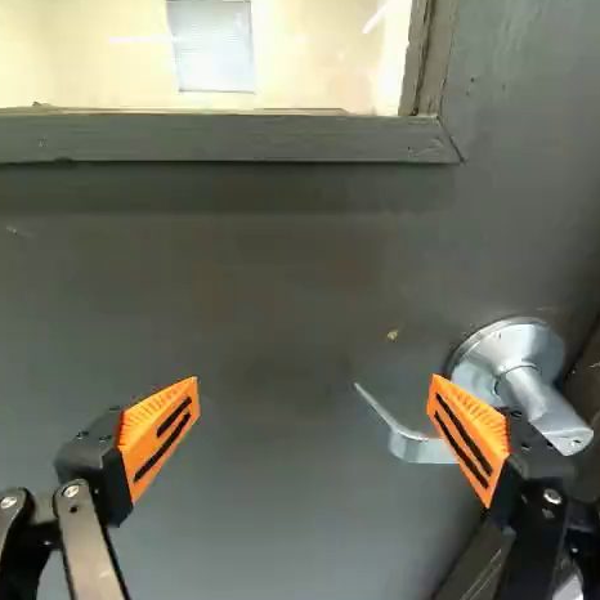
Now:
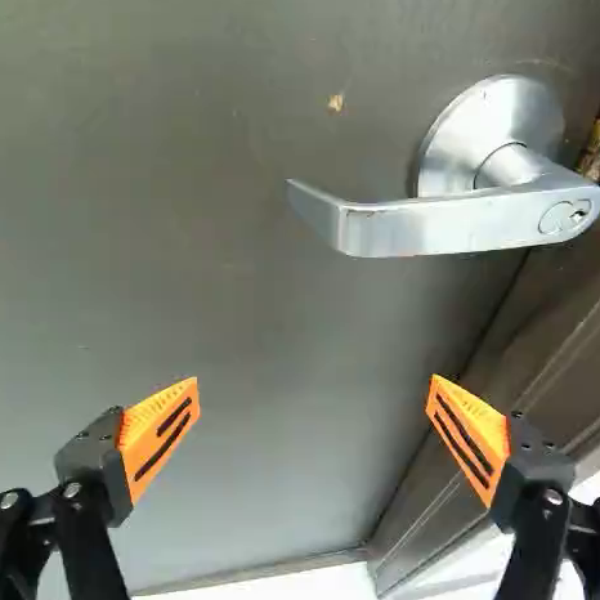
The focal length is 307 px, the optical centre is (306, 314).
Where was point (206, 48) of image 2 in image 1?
[320, 310]
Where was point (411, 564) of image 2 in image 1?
out of view
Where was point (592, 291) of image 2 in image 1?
hidden
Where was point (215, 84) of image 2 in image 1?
[321, 323]
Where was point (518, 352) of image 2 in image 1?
hidden
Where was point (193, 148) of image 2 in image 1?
[302, 350]
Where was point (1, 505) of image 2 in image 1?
on the gripper
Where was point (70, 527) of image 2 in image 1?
on the gripper
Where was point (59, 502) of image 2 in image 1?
on the gripper
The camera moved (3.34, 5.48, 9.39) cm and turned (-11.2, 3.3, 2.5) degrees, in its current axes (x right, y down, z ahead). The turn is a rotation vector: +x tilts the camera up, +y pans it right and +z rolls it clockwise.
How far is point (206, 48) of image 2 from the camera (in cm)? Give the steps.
In image 1: (320, 310)
Lens distortion: small
Corrected for the turn = (320, 310) rotated by (11.2, -3.3, -2.5) degrees = (301, 249)
Disparity in y = 249 - 48 = 201 px
Pixels from centre = 249 - 314 = -65 px
Depth = (focal length * move down - pixels from centre * move ahead) / disparity = (307 * 5.48 - (-65) * 9.39) / 201 = (1682.36 - (-610.35)) / 201 = 2292.71 / 201 = 11.4 cm
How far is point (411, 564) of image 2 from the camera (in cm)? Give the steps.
In image 1: out of view, so can't triangulate
Estimated depth ~ 51.1 cm
